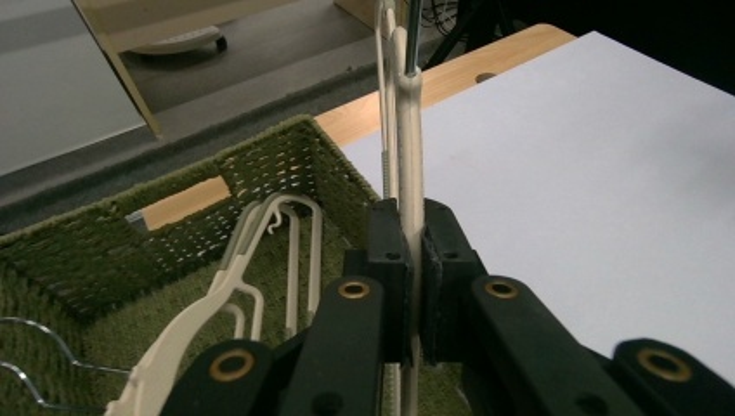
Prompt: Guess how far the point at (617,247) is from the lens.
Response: ~0.399 metres

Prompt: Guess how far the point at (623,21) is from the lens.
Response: ~1.075 metres

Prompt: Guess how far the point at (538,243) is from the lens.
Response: ~0.401 metres

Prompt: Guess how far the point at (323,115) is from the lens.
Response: ~0.561 metres

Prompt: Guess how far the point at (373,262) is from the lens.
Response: ~0.080 metres

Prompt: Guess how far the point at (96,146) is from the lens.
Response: ~1.323 metres

